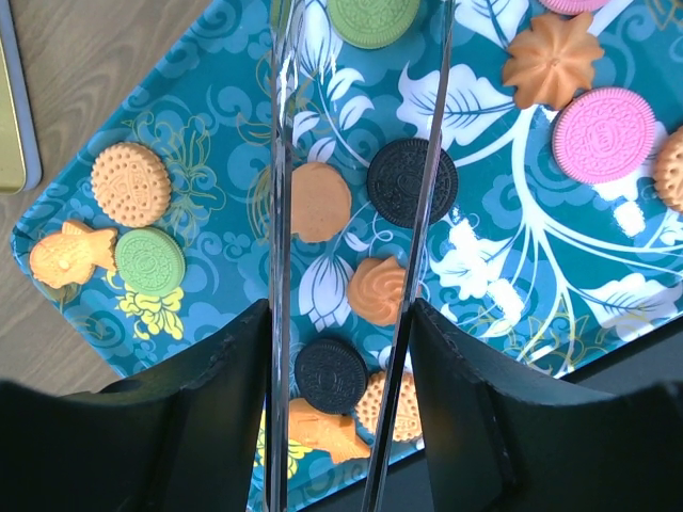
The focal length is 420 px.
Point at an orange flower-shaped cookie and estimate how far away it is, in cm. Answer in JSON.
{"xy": [553, 53], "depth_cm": 18.9}
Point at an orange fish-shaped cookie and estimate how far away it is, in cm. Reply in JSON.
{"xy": [65, 258], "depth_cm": 25.6}
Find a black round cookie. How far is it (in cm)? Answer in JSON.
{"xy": [331, 370], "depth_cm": 24.6}
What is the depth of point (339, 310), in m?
0.25
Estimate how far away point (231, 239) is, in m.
0.25
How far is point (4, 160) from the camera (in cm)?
26.2
